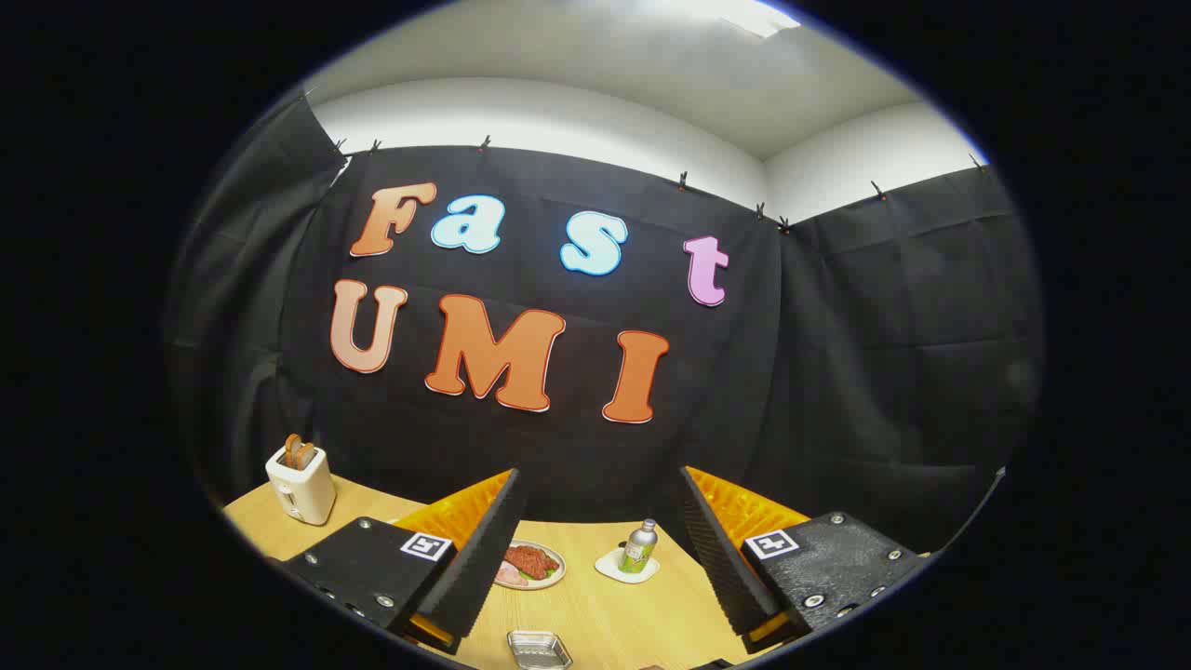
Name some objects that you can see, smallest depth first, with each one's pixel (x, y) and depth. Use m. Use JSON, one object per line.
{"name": "red meat", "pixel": [533, 561], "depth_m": 0.487}
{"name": "green bottle", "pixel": [641, 542], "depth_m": 0.500}
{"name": "white square plate", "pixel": [608, 565], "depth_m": 0.535}
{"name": "orange letter", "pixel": [348, 293], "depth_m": 0.713}
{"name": "orange letter", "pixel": [395, 207], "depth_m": 0.742}
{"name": "blue letter", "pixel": [473, 223], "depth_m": 0.795}
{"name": "orange letter", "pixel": [525, 348], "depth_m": 0.816}
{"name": "blue letter", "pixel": [595, 237], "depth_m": 0.862}
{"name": "orange letter", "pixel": [642, 350], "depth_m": 0.877}
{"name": "purple letter", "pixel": [705, 256], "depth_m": 0.930}

